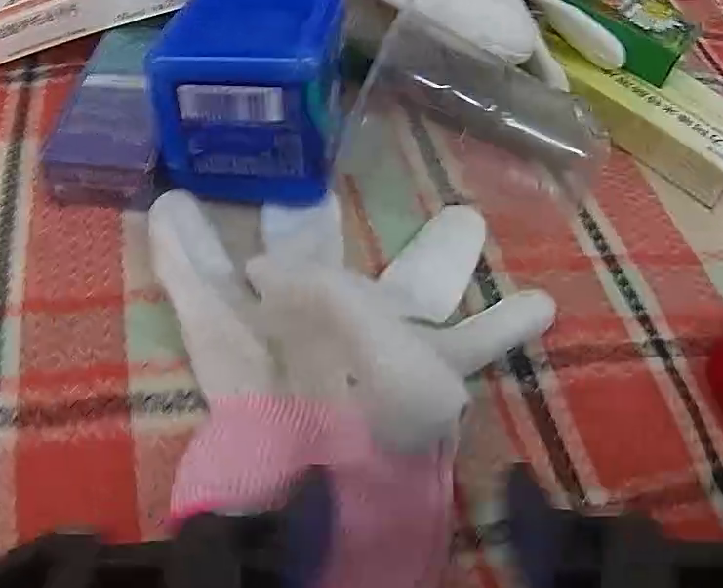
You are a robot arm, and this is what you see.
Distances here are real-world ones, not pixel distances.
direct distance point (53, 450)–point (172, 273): 6.2 cm
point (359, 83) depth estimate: 27.2 cm
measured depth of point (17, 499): 16.3 cm
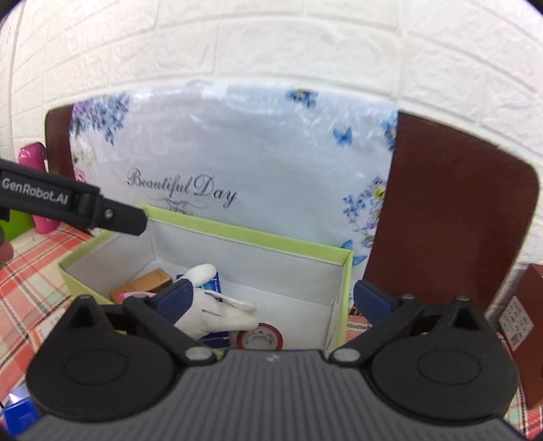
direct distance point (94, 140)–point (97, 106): 5.5 cm
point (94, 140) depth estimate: 30.6 cm
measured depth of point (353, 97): 21.4 cm
